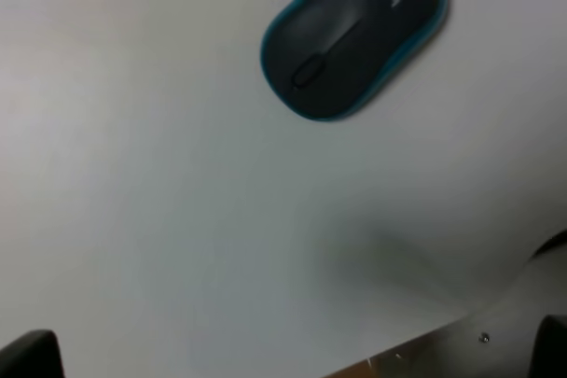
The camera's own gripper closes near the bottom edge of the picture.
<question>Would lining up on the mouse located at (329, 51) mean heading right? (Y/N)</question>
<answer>Y</answer>
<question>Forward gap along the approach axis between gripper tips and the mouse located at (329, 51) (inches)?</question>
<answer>I'd say 7 inches.</answer>
